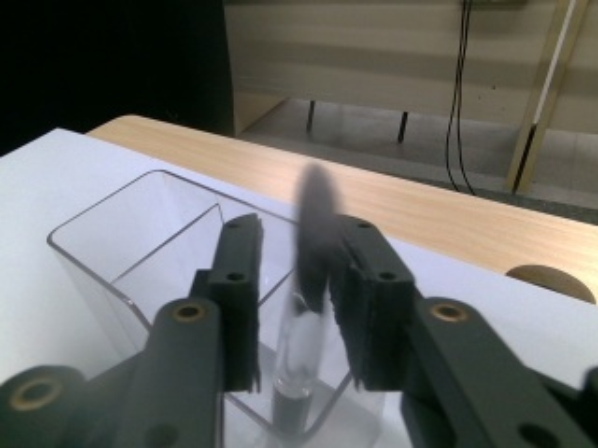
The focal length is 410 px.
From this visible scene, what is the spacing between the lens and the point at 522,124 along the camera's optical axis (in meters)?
1.259

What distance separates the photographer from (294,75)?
4.948 ft

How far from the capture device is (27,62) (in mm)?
728

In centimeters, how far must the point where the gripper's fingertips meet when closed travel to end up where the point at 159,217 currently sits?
10.6

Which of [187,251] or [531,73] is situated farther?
[531,73]

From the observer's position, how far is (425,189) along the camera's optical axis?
367 millimetres

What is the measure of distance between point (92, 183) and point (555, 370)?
1.251ft

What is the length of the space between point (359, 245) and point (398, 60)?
1.351m

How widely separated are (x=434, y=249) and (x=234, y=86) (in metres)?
1.521

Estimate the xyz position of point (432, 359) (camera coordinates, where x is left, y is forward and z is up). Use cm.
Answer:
(-2.0, 6.5, -2.1)

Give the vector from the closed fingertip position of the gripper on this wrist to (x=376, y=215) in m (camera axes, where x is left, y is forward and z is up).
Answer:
(-0.065, 0.232, 0.013)

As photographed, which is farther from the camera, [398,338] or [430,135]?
[430,135]

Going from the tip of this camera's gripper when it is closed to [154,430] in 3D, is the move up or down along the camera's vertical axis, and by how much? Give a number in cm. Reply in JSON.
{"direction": "down", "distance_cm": 1.8}

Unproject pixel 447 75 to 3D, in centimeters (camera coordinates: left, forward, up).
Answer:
(-44.2, 126.0, 44.6)

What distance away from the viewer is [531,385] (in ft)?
0.185

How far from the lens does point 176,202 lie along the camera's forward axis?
192 mm

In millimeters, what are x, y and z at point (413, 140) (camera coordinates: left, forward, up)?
(-467, 1719, 342)

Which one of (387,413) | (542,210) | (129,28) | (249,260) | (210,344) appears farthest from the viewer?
(542,210)

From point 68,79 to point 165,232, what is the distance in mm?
798

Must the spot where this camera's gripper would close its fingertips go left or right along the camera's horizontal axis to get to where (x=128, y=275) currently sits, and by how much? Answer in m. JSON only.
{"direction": "left", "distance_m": 0.060}

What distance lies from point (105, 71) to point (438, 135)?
132.2 cm

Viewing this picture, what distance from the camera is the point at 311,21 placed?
135.7 cm

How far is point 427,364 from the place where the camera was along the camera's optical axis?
6.7 cm

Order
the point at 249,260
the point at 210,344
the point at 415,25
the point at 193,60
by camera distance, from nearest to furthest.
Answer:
the point at 210,344, the point at 249,260, the point at 193,60, the point at 415,25

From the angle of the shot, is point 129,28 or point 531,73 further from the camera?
point 531,73

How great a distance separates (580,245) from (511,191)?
1240 millimetres

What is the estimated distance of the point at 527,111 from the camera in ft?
4.033
